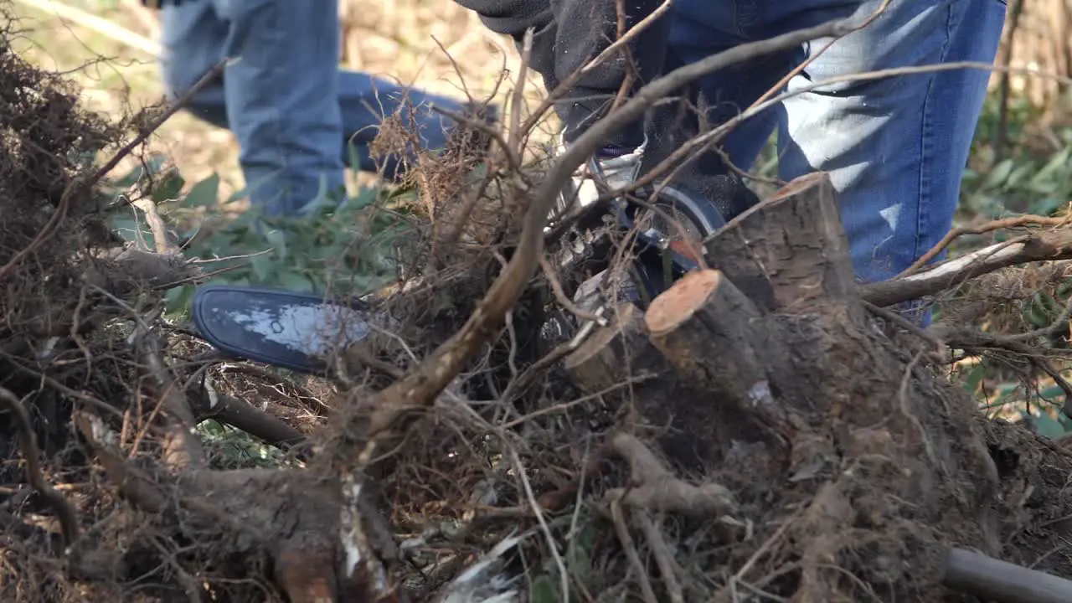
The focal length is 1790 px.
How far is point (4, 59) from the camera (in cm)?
176.3
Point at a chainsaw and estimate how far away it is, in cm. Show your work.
Location: (351, 322)
Opposite edges: (205, 339), (724, 224)
Span in pixels = sqrt((724 - 205)**2 + (339 - 224)**2) = 532 px
Actual span ~ 55.3 cm
Depth = focal length * actual span / span in pixels = 1790 * 55.3 / 532 = 186.1 cm
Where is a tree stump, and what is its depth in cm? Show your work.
Location: (811, 409)
Opposite edges: (705, 241), (940, 599)
Span in pixels = sqrt((940 - 705)**2 + (599 - 241)**2) = 428 px
Actual span ~ 40.1 cm
Depth = focal length * actual span / span in pixels = 1790 * 40.1 / 428 = 167.7 cm
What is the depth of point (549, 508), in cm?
168.7
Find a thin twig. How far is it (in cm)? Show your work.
Location: (533, 247)
Opposite edges: (353, 457), (824, 23)
Span in pixels = sqrt((824 - 353)**2 + (457 - 23)**2) = 640 px
Actual span ~ 56.8 cm
Depth = focal length * actual span / span in pixels = 1790 * 56.8 / 640 = 158.9 cm
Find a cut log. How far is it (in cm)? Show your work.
Location: (719, 350)
Opposite edges: (677, 283), (784, 446)
Span in pixels = sqrt((784 - 677)**2 + (446 - 283)**2) = 195 px
Actual span ~ 18.1 cm
Depth = focal length * actual span / span in pixels = 1790 * 18.1 / 195 = 166.1 cm
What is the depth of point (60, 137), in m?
1.771
